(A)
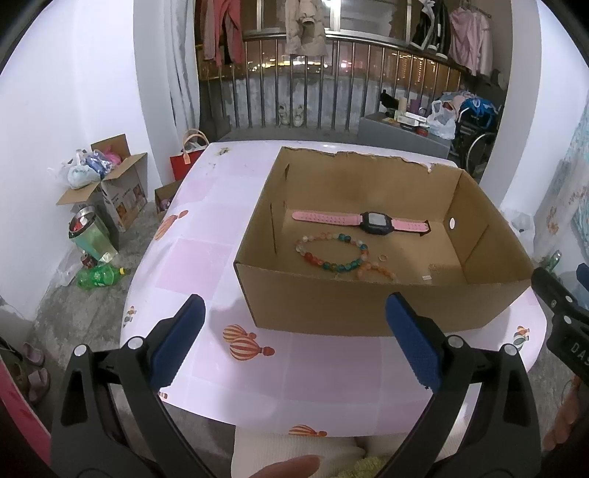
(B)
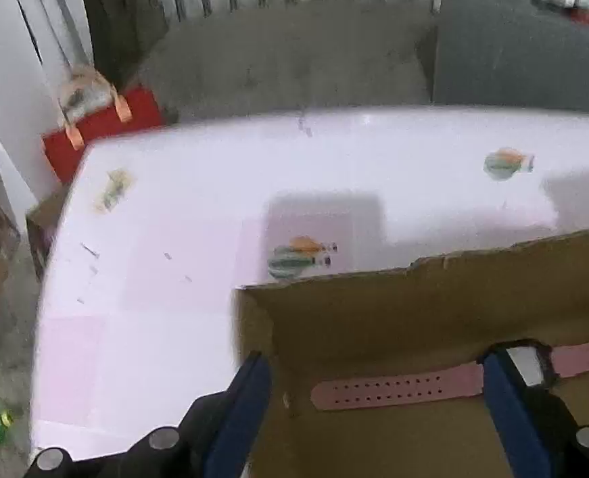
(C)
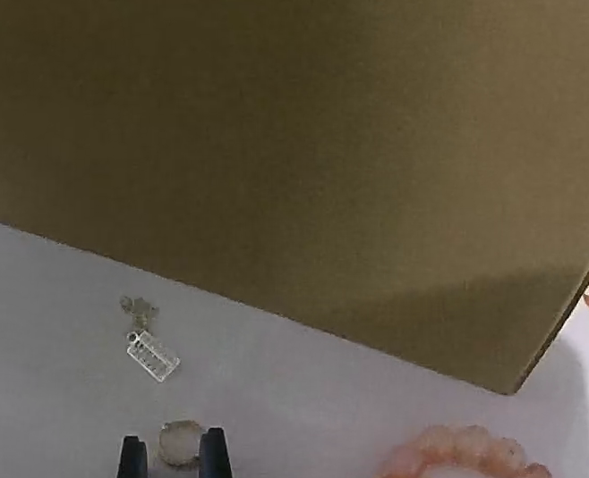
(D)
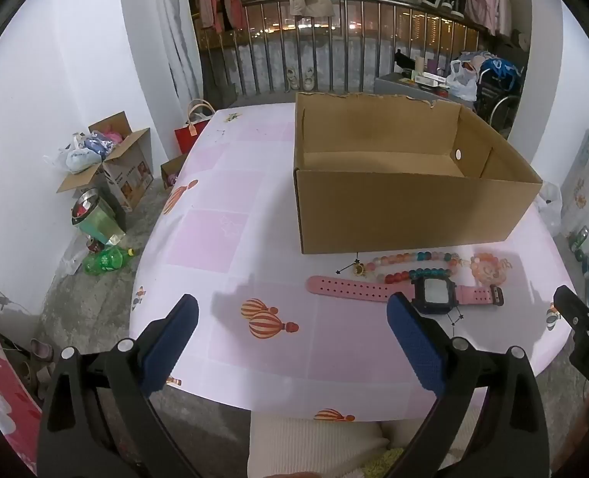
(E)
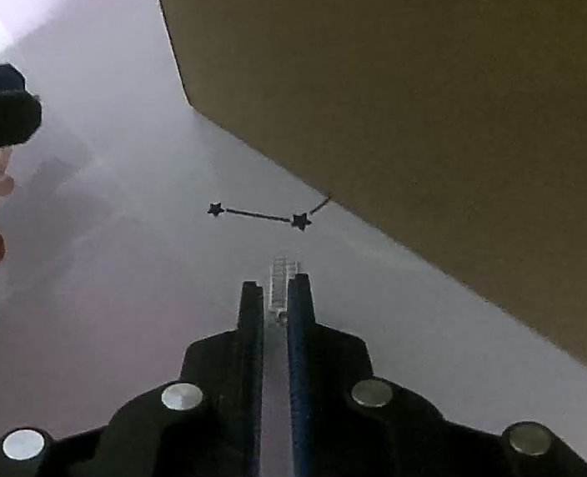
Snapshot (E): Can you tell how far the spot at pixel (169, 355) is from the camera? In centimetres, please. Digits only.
13.3
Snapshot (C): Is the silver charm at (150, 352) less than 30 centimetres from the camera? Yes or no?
yes
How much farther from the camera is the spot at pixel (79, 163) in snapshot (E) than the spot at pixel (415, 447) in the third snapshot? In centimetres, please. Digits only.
3.9
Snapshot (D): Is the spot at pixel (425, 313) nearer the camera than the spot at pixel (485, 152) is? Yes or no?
yes
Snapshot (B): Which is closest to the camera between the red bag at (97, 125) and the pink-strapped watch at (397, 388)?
pink-strapped watch
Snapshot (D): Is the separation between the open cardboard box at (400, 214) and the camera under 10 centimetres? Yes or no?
no
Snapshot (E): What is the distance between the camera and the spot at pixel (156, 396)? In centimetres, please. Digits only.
8.0
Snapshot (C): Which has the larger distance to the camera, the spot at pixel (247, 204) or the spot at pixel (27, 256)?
spot at pixel (27, 256)
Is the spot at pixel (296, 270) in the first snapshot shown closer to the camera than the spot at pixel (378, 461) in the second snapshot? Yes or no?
no
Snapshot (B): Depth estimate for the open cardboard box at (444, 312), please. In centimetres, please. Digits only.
21.6
